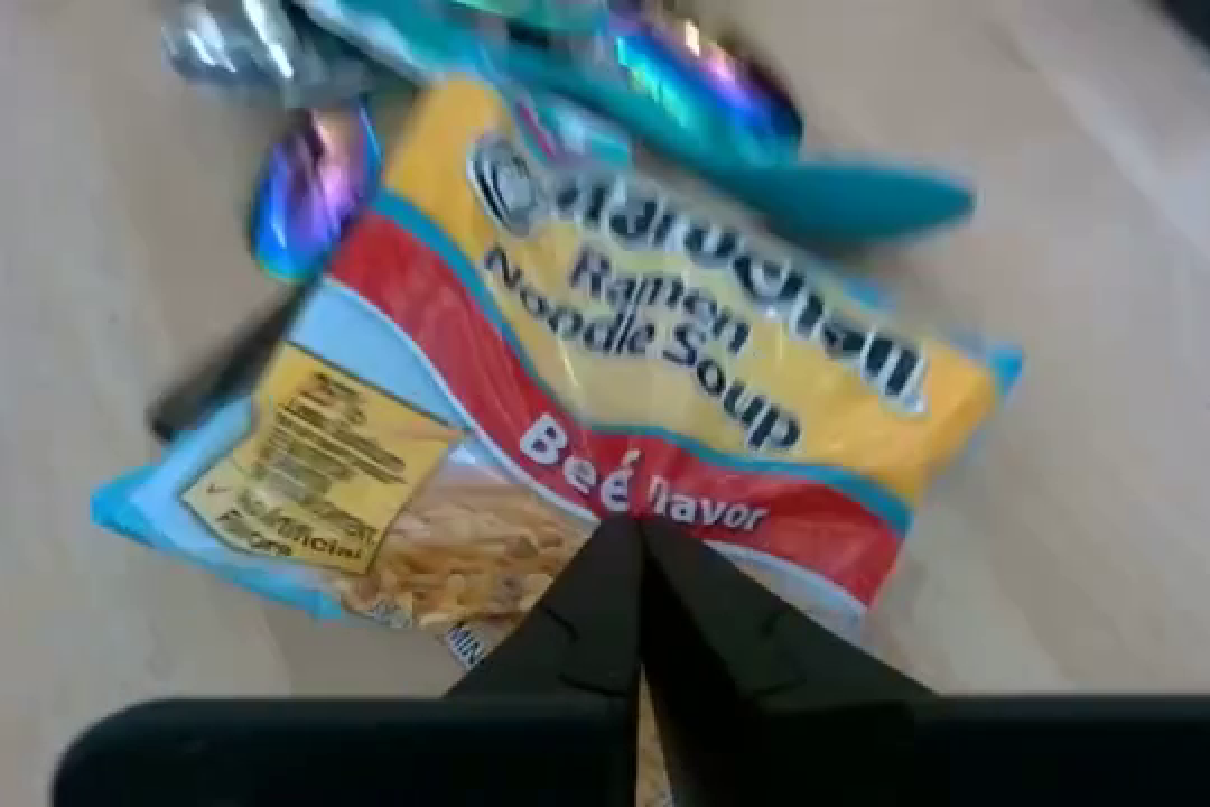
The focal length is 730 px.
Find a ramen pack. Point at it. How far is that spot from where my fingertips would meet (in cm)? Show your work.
Where the fingertips would meet: at (629, 537), depth ≈ 11.0 cm
Ramen pack: at (568, 359), depth ≈ 11.9 cm
Ahead = object depth - fingertip depth = 11.9 - 11.0 = 0.9 cm
Right of the fingertips ≈ -0.9 cm
Down from the fingertips ≈ -2.7 cm
Straight-line distance = √(ahead² + right² + down²) = √(0.9² + (-0.9)² + (-2.7)²) = 3.0 cm
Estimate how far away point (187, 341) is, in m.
0.175
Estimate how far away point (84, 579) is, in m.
0.156
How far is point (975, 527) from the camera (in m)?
0.159
